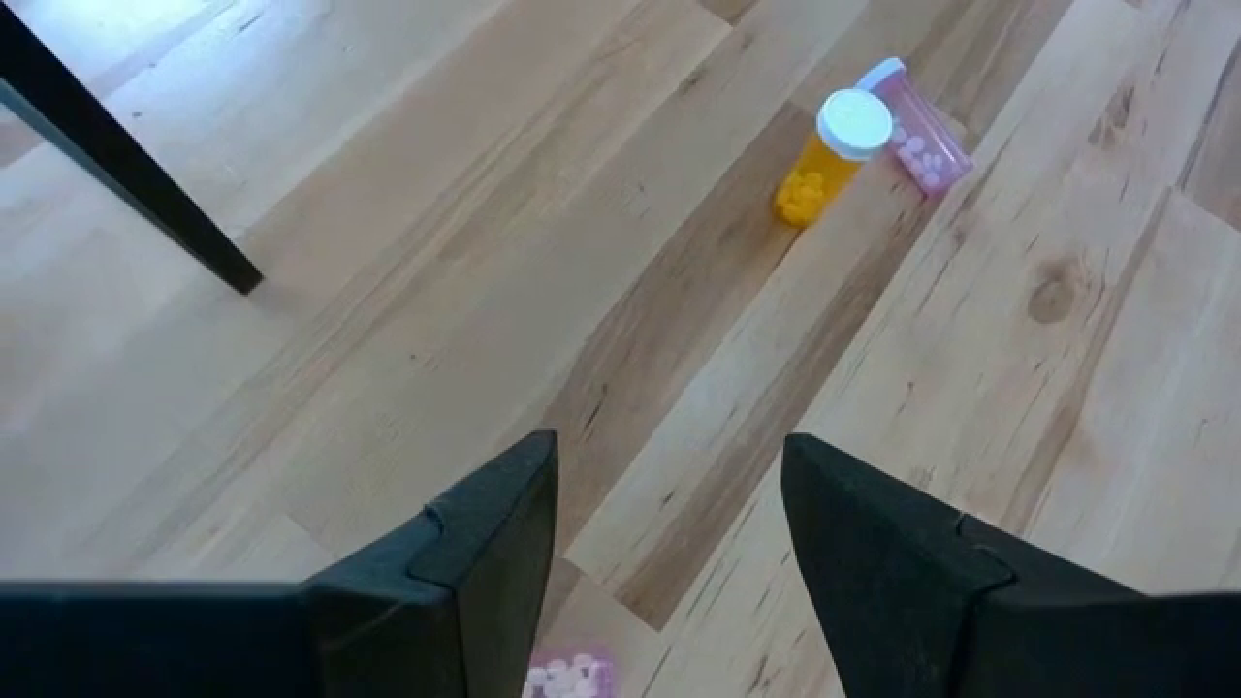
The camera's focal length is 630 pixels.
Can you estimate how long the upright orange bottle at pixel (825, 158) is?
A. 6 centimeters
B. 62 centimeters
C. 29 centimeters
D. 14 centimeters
A
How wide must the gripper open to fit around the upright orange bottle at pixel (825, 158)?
2 centimeters.
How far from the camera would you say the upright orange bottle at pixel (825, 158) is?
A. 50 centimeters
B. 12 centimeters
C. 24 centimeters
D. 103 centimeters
C
